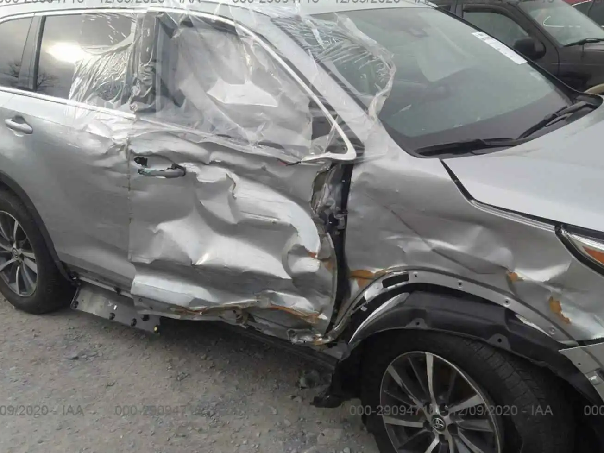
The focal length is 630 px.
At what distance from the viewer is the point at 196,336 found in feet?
12.6

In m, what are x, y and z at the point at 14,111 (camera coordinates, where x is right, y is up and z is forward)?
(-1.62, 0.65, 3.72)

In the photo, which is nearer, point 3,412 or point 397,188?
point 397,188

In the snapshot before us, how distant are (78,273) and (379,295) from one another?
2.13 m

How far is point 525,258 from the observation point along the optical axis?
1970mm

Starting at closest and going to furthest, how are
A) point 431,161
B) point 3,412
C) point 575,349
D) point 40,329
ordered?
point 575,349 → point 431,161 → point 3,412 → point 40,329

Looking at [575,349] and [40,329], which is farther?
[40,329]

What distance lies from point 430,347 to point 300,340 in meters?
0.68

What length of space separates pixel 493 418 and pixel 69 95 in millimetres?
2673

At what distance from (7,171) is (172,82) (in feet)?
4.51

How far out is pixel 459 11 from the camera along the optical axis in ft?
22.6

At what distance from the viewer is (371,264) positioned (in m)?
2.38

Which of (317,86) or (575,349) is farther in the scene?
(317,86)

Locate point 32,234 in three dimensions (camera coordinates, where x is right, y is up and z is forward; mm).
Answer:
(-1593, -50, 3870)

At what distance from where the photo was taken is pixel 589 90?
6.10m

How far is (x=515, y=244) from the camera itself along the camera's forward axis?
6.51ft

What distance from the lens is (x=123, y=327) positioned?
4.13m

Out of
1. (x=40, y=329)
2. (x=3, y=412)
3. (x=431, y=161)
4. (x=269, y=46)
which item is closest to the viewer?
(x=431, y=161)

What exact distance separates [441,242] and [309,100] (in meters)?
0.79

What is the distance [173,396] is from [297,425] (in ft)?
2.34

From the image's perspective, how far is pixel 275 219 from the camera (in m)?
2.58

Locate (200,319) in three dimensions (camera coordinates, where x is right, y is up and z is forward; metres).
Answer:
(-0.48, -0.45, 3.08)

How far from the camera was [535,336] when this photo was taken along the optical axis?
195 cm
